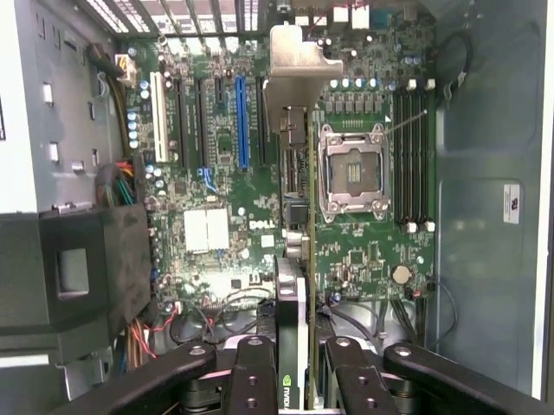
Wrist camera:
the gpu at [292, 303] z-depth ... 12.8 centimetres.
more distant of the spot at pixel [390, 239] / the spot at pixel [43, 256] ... The spot at pixel [390, 239].
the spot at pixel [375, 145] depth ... 35.7 centimetres.
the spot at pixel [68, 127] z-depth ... 24.8 centimetres.
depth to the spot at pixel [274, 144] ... 35.4 centimetres.
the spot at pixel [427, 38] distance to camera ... 35.6 centimetres.
